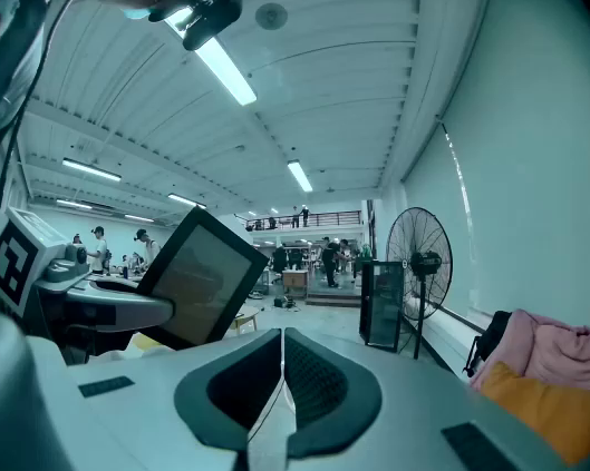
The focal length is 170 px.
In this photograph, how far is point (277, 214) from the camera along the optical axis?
17.761 ft

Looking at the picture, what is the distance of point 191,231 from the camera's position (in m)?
0.165

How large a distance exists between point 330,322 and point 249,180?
3.525 m

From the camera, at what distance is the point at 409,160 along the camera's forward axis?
94.16 inches

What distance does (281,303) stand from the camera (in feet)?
11.900

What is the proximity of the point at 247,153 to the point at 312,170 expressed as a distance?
1.428 meters

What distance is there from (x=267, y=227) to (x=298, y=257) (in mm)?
1425

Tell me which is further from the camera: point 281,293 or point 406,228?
point 281,293

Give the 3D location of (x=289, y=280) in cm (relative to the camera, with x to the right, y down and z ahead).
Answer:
(-14.6, 120.9, 446.2)

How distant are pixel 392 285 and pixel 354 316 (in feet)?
4.964

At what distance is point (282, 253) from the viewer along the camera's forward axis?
16.335ft

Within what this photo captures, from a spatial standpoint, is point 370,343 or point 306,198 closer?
point 370,343

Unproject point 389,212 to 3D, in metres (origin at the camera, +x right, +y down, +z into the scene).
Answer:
(2.122, -0.544, 3.542)

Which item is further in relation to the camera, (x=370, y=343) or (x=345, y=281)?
(x=345, y=281)

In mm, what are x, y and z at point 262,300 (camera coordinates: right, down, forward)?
(-854, 1719, 4225)

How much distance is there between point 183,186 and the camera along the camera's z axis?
382.2 cm

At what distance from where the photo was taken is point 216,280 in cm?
17.7

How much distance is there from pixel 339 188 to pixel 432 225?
144.90 inches

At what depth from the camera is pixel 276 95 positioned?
1.660m

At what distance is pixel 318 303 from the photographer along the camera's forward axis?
3879mm

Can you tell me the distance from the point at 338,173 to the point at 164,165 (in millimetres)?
3544

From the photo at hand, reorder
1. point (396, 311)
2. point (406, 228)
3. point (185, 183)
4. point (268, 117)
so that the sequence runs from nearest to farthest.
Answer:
point (406, 228) → point (396, 311) → point (268, 117) → point (185, 183)

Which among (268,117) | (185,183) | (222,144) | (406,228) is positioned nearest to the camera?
(406,228)
